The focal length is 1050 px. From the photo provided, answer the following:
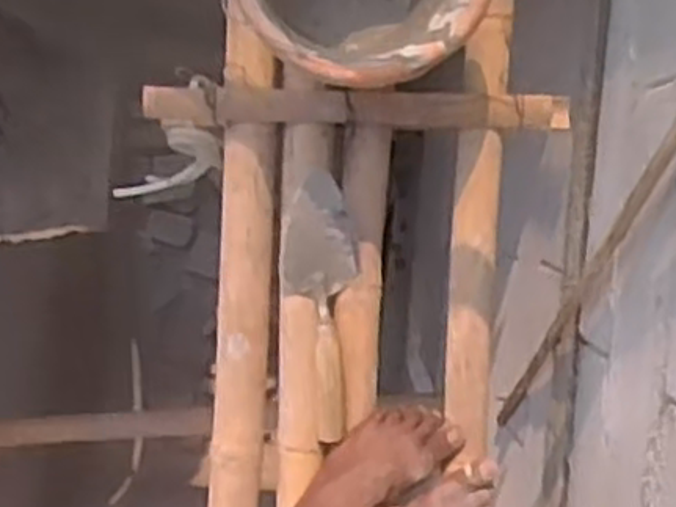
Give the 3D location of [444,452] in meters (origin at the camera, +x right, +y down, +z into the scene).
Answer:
(0.123, 0.227, 1.189)

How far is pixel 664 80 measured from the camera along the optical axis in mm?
1009

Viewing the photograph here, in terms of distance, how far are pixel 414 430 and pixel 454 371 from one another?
0.080 m

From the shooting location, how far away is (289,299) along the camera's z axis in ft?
3.831

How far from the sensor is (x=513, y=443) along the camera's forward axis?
5.678 feet

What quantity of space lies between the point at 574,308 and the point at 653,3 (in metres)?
0.422

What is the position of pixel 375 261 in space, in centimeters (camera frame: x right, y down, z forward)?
(4.3, 0.9, 117.4)

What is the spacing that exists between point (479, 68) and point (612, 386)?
14.83 inches

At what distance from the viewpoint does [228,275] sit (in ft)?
3.869

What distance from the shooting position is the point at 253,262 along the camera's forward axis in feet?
3.858

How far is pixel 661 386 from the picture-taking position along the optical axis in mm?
957

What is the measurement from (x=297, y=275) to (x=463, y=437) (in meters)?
0.264

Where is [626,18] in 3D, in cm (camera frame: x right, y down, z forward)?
(32.4, -26.3, 117.1)

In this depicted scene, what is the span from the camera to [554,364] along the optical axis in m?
1.400

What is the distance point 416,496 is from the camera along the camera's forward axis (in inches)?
45.77

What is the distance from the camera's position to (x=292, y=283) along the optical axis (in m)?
1.154
